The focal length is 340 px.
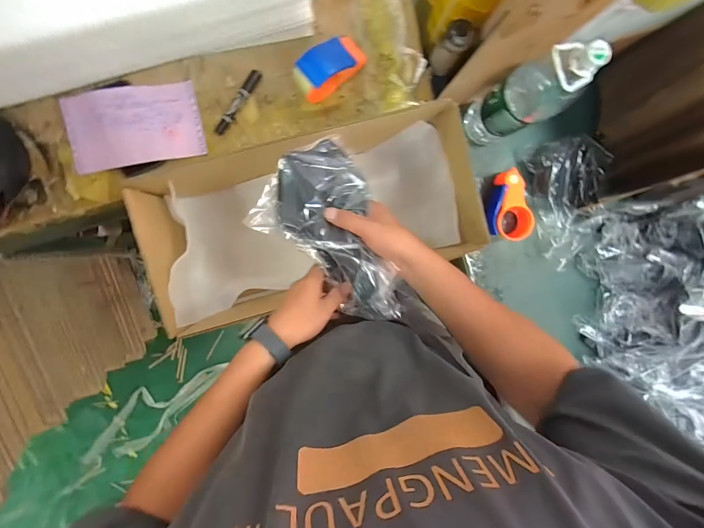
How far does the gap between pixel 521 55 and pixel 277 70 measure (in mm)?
431

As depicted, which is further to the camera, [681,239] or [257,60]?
[681,239]

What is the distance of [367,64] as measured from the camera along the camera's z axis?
656 millimetres

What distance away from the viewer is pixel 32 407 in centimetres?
83.6

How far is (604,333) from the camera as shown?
2.764 ft

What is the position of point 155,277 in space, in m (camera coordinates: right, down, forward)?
(-0.332, 0.023, 0.570)

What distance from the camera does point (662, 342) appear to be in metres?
0.78

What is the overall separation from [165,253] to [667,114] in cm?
96.4

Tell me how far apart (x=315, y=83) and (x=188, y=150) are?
10.80 inches

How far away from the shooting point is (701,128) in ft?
1.92

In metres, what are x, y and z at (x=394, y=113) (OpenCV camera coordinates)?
(0.076, -0.265, 0.597)

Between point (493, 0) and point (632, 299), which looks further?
point (632, 299)

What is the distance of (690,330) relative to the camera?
2.305 feet

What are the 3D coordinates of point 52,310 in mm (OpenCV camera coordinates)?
(-866, 134, 976)

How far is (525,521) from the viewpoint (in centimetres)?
18.2

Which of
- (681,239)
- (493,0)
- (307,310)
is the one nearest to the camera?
(307,310)

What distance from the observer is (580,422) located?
1.041ft

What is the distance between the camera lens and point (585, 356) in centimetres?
83.9

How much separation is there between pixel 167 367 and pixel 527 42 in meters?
1.64

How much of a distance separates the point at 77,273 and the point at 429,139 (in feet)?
3.85

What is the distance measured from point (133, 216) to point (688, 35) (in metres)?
0.97

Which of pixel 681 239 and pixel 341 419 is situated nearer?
pixel 341 419

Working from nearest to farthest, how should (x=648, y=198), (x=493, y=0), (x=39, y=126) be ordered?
1. (x=493, y=0)
2. (x=39, y=126)
3. (x=648, y=198)
